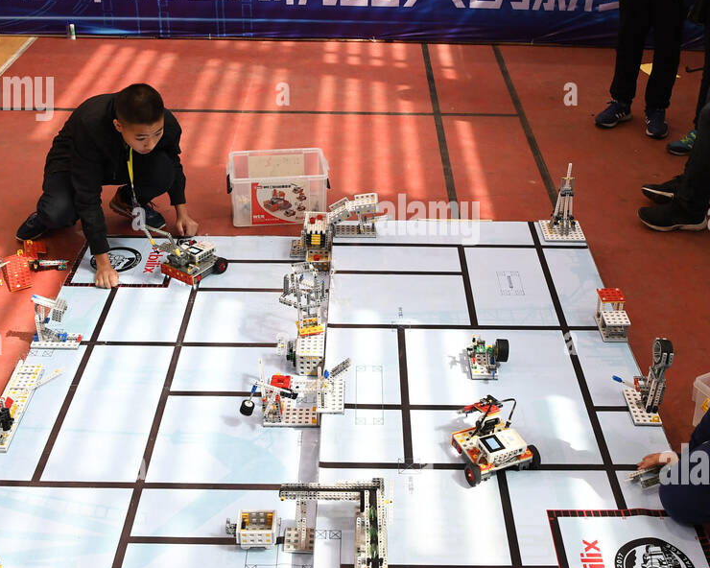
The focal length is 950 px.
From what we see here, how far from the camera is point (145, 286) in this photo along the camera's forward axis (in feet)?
17.1

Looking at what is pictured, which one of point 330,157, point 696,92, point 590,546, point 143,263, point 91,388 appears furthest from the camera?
point 696,92

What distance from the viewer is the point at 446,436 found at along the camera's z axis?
4125 millimetres

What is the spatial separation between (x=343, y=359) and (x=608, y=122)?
3.58 m

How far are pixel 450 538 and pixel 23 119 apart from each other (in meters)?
4.90

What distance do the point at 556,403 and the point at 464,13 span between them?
508 cm

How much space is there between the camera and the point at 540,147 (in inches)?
268

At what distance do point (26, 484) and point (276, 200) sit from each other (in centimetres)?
234

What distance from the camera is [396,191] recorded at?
20.2 ft

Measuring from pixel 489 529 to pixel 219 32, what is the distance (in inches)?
237

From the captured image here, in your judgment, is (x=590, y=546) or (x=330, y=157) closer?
(x=590, y=546)

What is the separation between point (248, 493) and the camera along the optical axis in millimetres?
3954

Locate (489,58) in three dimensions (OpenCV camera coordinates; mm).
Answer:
(1191, -1995, 8323)

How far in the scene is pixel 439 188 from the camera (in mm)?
6226

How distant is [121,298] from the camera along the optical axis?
511 cm

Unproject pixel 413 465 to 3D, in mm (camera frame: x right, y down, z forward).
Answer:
(244, 756, 3978)

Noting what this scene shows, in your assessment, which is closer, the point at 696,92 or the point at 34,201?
the point at 34,201

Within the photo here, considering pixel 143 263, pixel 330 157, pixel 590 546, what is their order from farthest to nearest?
pixel 330 157
pixel 143 263
pixel 590 546

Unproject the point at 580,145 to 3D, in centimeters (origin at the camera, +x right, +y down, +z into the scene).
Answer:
(166, -102, 687)

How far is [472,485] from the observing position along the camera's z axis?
3881 mm

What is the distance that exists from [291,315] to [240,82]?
330 cm

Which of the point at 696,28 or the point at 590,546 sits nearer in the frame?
the point at 590,546

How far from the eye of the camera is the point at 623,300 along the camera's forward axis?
4.86 metres
